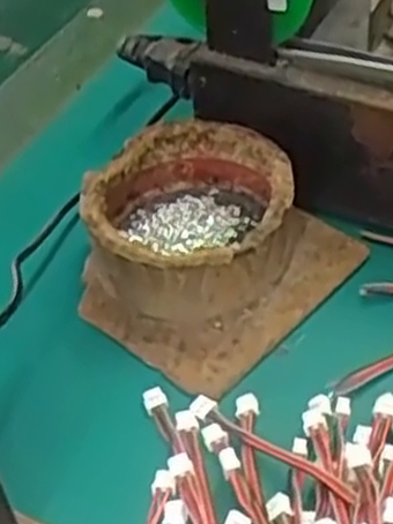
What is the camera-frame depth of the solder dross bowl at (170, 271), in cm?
36.1
